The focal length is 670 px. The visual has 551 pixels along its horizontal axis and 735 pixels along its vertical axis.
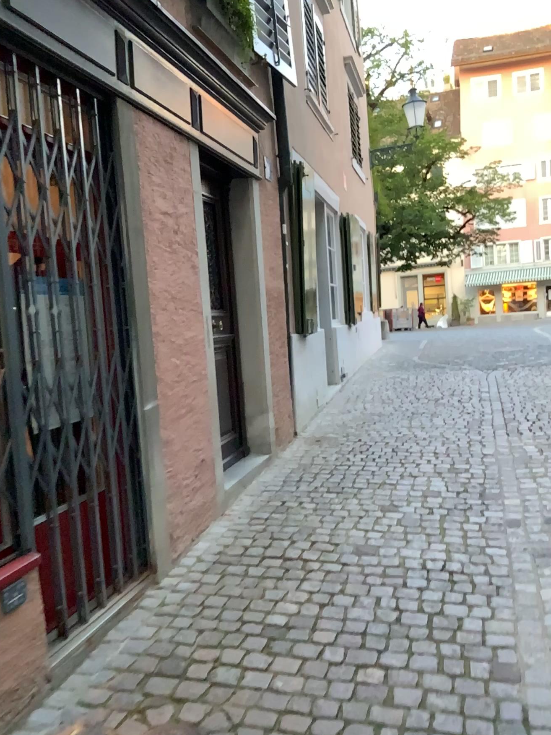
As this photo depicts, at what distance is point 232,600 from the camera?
2794 mm

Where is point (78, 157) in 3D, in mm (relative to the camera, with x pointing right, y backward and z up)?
(-793, -2682, 844)

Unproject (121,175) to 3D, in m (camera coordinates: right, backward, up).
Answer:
(-0.68, -2.96, 0.85)

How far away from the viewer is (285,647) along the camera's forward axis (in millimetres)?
2414

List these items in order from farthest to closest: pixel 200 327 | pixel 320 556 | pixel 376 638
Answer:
pixel 200 327
pixel 320 556
pixel 376 638

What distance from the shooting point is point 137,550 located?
3.07 m

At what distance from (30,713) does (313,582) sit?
4.09ft

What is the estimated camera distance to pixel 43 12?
2.36 metres

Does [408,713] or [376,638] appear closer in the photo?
[408,713]

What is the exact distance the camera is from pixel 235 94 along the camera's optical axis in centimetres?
441

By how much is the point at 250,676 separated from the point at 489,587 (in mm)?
1090

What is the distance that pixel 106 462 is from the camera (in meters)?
2.78

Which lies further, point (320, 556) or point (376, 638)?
point (320, 556)

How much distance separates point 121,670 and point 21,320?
1.25 meters

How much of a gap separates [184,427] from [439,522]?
141 cm

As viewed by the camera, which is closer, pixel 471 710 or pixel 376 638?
pixel 471 710

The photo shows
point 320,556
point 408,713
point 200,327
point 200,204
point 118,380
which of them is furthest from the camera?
point 200,204

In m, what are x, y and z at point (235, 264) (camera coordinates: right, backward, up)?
(-0.29, -4.79, 0.74)

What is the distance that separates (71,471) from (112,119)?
5.03 ft

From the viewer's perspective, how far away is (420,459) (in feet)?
15.4

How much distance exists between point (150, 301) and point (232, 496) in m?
1.53

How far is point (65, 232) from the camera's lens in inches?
101

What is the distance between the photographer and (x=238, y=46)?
4.48m
